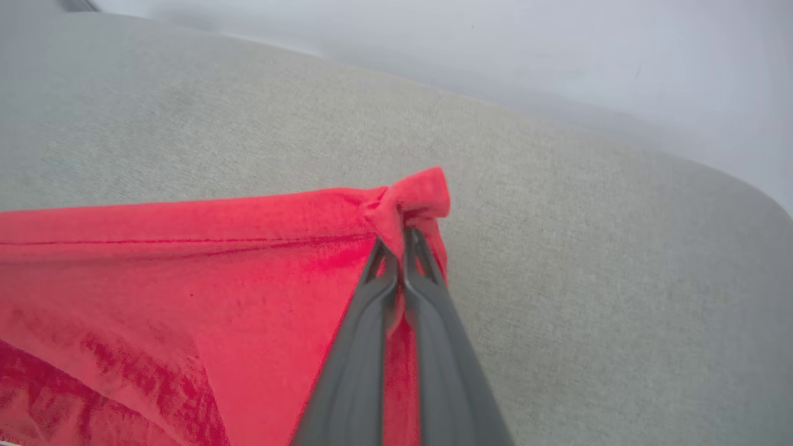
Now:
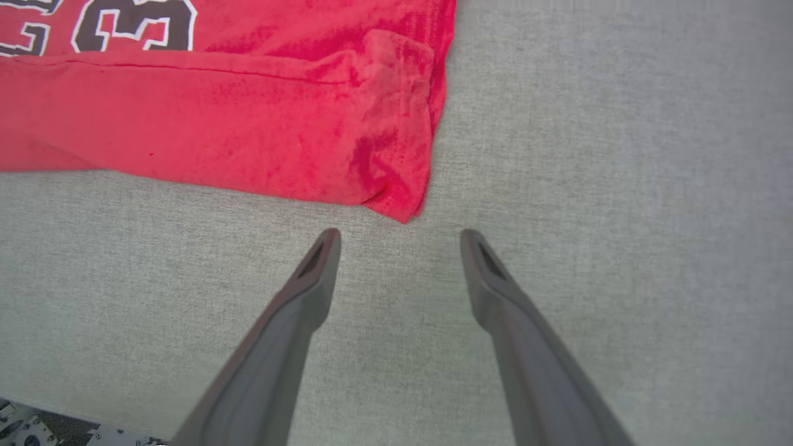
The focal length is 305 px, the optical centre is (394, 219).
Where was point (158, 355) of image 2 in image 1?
out of view
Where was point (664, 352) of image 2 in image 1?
out of view
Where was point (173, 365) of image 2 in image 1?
out of view
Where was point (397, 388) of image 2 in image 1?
out of view
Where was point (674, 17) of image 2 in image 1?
[632, 400]
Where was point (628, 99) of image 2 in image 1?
out of view
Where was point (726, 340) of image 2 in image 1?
out of view
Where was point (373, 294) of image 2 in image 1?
out of view
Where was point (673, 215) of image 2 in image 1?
out of view
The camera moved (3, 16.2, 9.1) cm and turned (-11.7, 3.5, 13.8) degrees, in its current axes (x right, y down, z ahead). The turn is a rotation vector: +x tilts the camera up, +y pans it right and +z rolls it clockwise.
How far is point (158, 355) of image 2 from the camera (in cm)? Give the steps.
Match in image 1: out of view, so can't triangulate
Depth by eye ~ 15.9 cm
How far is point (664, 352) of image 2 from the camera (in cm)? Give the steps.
Match in image 1: out of view, so can't triangulate
Depth by eye ~ 14.9 cm
